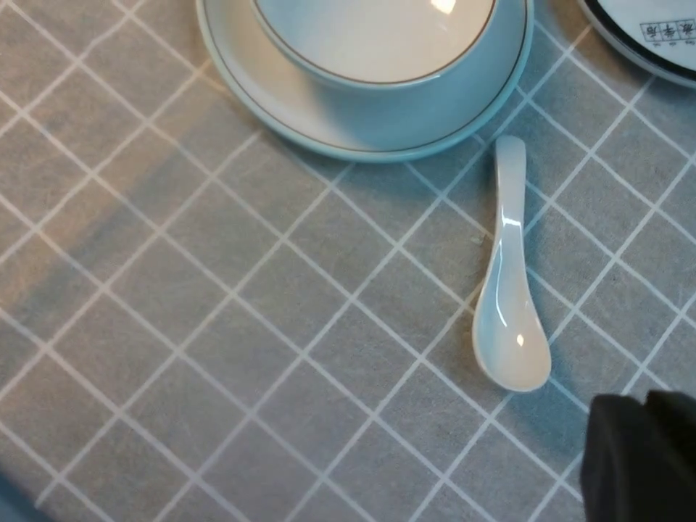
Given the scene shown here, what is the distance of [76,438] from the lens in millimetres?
324

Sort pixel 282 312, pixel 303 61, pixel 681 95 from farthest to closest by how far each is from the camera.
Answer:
1. pixel 681 95
2. pixel 282 312
3. pixel 303 61

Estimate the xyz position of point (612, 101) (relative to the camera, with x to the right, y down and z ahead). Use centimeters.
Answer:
(15.5, -9.4, 37.9)

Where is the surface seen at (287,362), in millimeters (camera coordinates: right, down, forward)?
(-31, 52, 338)

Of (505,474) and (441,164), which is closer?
(505,474)

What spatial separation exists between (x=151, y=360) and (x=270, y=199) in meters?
0.101

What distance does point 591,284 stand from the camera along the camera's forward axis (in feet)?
1.170

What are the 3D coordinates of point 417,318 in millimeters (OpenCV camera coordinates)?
(37, 31, 346)

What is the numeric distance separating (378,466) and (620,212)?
196 millimetres

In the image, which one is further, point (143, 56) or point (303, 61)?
point (143, 56)

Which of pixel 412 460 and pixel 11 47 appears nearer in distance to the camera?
pixel 412 460

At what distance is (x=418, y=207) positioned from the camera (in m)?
0.358

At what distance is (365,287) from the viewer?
347mm

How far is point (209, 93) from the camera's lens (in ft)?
1.186

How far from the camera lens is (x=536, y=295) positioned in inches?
13.91

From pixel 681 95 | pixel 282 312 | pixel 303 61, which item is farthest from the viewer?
pixel 681 95

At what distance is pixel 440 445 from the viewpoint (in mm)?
334

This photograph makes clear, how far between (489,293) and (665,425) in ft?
0.789

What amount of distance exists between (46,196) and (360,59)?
171 mm

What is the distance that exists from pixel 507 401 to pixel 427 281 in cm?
7.6

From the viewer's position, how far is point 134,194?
34.8 centimetres

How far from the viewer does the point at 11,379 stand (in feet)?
1.074

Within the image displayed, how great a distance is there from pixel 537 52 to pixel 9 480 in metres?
0.355
